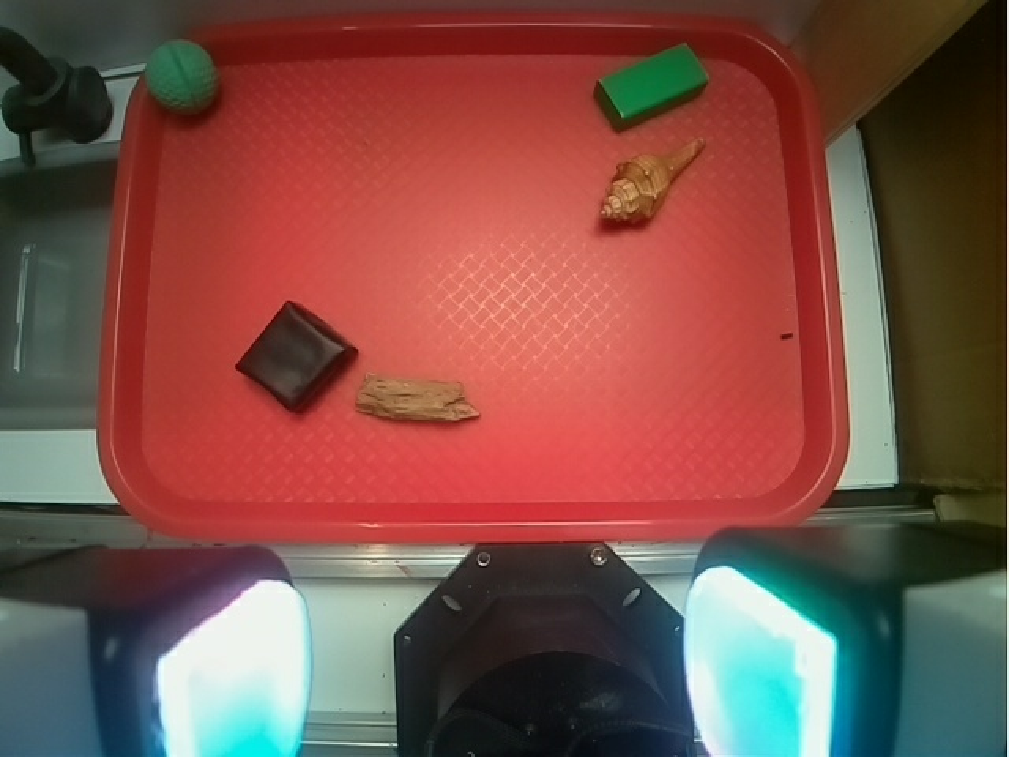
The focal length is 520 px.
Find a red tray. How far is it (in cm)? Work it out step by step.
Pixel: (473, 505)
Edges: (107, 285), (835, 275)
Size in the image = sqrt((835 - 107)^2 + (285 - 275)^2) = 728 px
Actual size: about 40.6 cm
Depth = focal length * actual size / size in the image = 520 * 40.6 / 728 = 29.0 cm
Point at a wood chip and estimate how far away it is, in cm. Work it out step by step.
Pixel: (415, 401)
Edges: (357, 395), (473, 405)
Size in the image = sqrt((473 - 357)^2 + (405 - 395)^2) = 116 px
Actual size: about 6.3 cm
Depth = focal length * actual size / size in the image = 520 * 6.3 / 116 = 28.2 cm
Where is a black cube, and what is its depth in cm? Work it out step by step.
Pixel: (295, 355)
Edges: (270, 391), (324, 324)
Size in the image = sqrt((324 - 270)^2 + (391 - 324)^2) = 86 px
Actual size: about 4.6 cm
Depth = focal length * actual size / size in the image = 520 * 4.6 / 86 = 27.8 cm
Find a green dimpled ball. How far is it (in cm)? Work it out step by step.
Pixel: (180, 74)
Edges: (182, 40), (182, 114)
Size in the image = 114 - 40 = 74 px
Actual size: about 4.3 cm
Depth = focal length * actual size / size in the image = 520 * 4.3 / 74 = 30.2 cm
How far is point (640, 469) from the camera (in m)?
0.28
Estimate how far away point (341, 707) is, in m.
0.28
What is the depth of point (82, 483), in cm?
28.8
